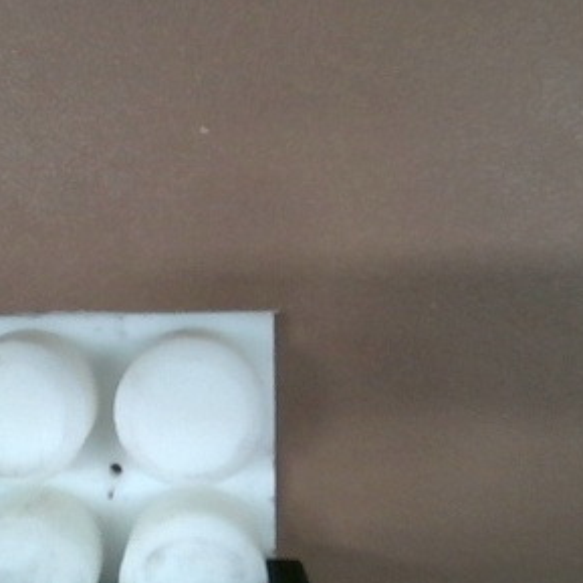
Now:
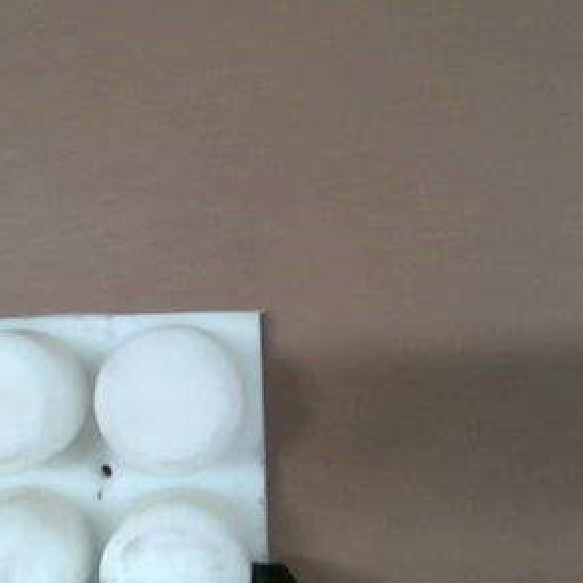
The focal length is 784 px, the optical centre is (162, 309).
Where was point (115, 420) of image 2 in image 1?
moved
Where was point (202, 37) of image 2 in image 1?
out of view
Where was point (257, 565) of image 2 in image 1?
on the gripper
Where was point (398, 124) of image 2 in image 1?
out of view
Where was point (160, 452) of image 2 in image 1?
moved
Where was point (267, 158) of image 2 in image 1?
out of view
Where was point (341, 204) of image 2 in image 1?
out of view
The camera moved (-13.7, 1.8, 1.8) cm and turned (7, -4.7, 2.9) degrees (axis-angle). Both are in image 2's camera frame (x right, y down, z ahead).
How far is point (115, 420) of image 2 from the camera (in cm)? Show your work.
Match in image 1: it moved, so can't triangulate
Estimated depth ≈ 13.6 cm
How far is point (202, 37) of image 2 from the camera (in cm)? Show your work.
Match in image 1: out of view, so can't triangulate
Estimated depth ≈ 15.8 cm
